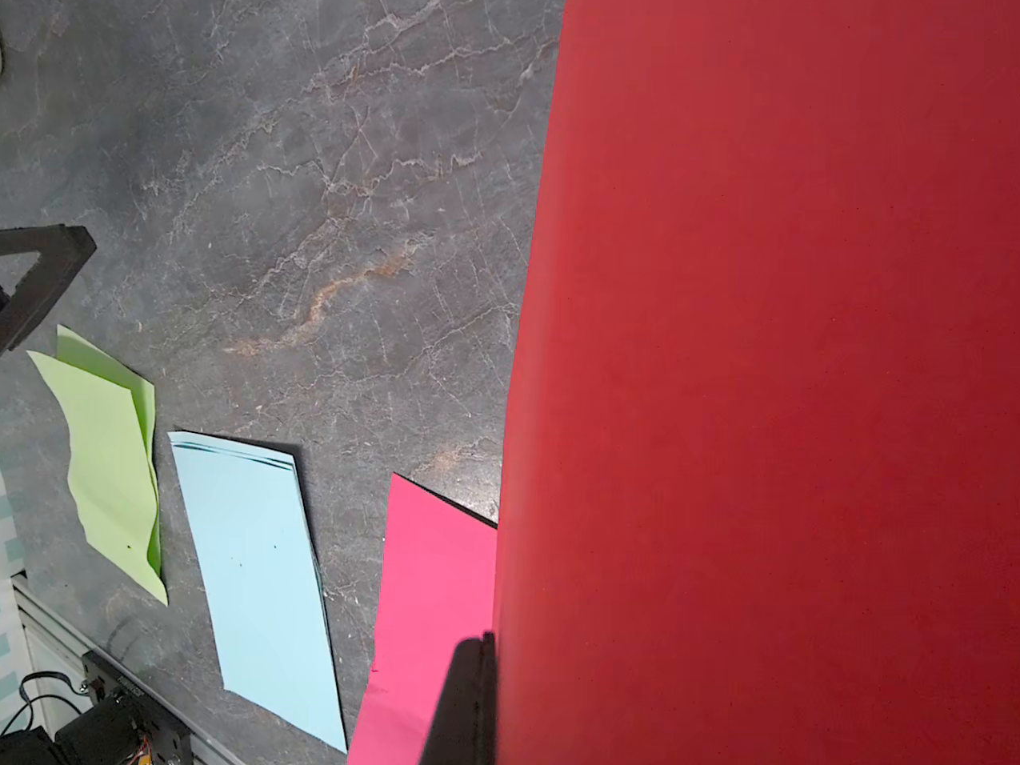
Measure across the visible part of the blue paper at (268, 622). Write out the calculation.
Real size ≈ 16.1 cm
Edges: (229, 440), (291, 723)
Size in pixels = √((291 − 229)² + (723 − 440)²) = 290 px
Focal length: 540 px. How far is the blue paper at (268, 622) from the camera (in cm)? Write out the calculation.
Depth = focal length × real size ÷ size in pixels = 540 × 16.1 ÷ 290 = 30.0 cm
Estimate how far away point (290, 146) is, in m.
0.22
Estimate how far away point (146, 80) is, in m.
0.23
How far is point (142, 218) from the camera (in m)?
0.26
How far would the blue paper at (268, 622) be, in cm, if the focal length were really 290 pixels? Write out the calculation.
Depth = focal length × real size ÷ size in pixels = 290 × 16.1 ÷ 290 = 16.1 cm
